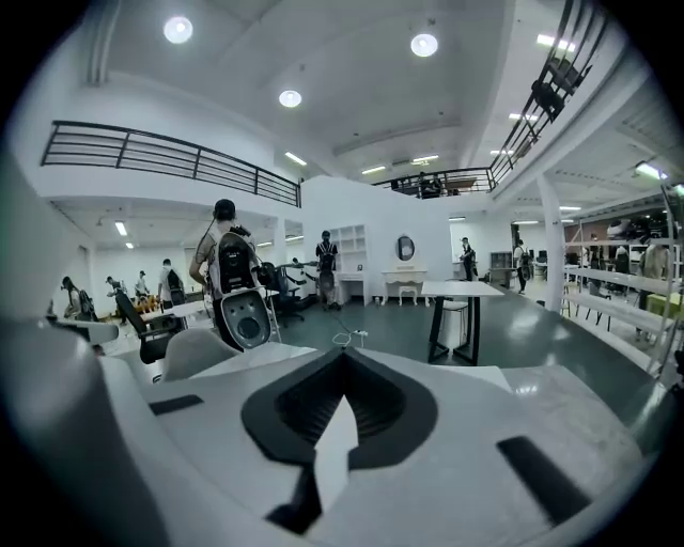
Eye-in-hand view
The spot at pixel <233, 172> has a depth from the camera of 10.4 feet.
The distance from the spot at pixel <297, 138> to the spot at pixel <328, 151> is 6.3 feet.
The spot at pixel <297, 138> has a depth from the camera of 16.5 feet.
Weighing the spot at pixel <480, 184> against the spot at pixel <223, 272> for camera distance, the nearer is the spot at pixel <223, 272>.
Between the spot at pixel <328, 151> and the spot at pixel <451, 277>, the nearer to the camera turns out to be the spot at pixel <451, 277>.
